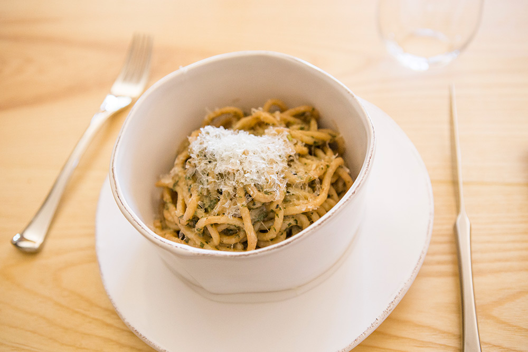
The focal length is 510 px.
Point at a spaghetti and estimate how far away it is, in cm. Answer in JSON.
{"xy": [252, 178], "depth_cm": 28.7}
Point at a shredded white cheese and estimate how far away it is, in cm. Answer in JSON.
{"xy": [240, 159], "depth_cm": 29.2}
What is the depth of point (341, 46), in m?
0.435
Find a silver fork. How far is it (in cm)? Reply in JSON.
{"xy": [107, 108], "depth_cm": 40.0}
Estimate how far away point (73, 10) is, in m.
0.493
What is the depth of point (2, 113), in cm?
41.4
